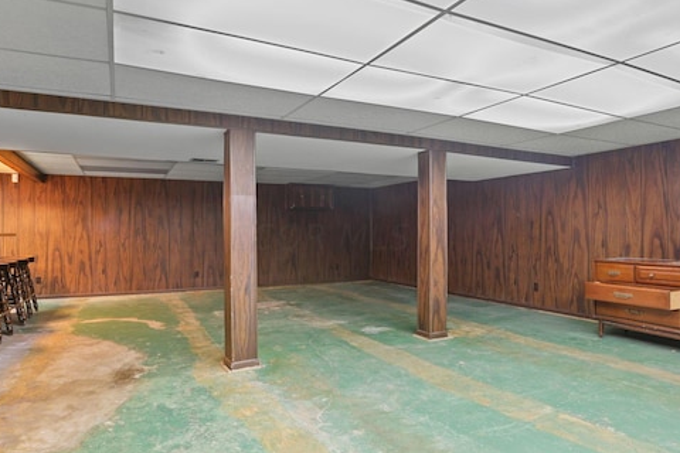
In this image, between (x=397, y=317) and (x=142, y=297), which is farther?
(x=142, y=297)

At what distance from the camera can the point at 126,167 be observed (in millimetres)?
6161

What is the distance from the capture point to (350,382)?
3.04 m

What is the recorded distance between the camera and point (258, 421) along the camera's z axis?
241 cm

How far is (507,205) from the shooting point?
659 cm

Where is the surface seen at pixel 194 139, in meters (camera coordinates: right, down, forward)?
(-1.33, -0.79, 3.73)

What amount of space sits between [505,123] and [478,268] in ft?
12.3

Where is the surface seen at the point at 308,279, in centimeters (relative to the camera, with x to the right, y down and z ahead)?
(-72, 118, 903)

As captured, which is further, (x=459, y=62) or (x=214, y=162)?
(x=214, y=162)

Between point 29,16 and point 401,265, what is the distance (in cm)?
770

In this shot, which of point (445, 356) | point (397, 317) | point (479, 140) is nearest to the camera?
point (445, 356)

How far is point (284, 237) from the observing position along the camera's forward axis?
886 centimetres

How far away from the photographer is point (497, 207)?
6776 millimetres

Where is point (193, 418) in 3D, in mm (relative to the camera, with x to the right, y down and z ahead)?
(-894, 1167, 2433)

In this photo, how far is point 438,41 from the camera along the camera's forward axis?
2.14 meters

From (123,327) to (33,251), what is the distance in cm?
352

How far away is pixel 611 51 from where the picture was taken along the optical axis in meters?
2.32

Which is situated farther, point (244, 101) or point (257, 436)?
point (244, 101)

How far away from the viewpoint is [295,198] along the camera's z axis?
8.70 meters

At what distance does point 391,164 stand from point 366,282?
167 inches

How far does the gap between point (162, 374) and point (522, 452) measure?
2.57 meters

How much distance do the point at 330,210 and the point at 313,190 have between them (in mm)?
670

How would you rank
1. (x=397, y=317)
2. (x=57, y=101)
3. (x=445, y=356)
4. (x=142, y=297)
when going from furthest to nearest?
(x=142, y=297) > (x=397, y=317) > (x=445, y=356) > (x=57, y=101)
